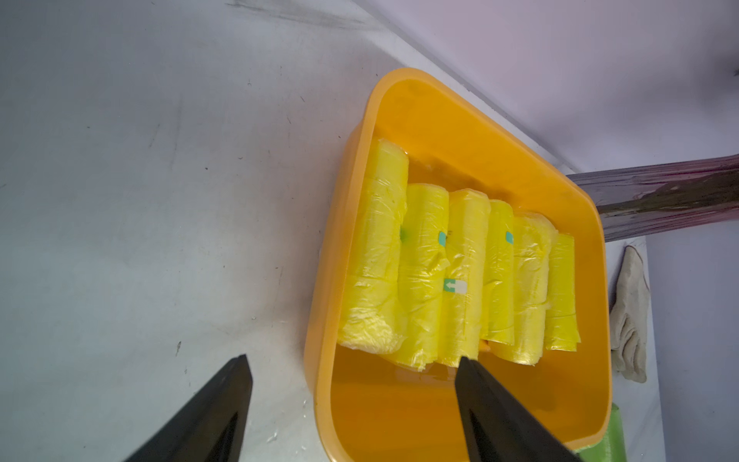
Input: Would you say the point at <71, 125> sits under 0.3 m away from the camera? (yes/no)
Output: yes
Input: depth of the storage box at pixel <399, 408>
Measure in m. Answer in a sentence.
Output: In camera coordinates, the storage box at pixel <399, 408> has a depth of 0.203 m.
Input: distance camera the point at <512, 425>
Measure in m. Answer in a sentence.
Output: Seen from the camera, the point at <512, 425> lies at a depth of 0.065 m.
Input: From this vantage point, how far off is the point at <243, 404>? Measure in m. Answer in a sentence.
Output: In this image, the depth of the point at <243, 404> is roughly 0.088 m.
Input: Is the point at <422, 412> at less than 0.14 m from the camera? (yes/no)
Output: no
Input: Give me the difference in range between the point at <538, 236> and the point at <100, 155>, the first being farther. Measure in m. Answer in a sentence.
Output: Along the viewing axis, the point at <538, 236> lies beyond the point at <100, 155> by 0.121 m.
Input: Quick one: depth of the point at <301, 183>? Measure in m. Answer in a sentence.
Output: Relative to the camera, the point at <301, 183> sits at a depth of 0.205 m.
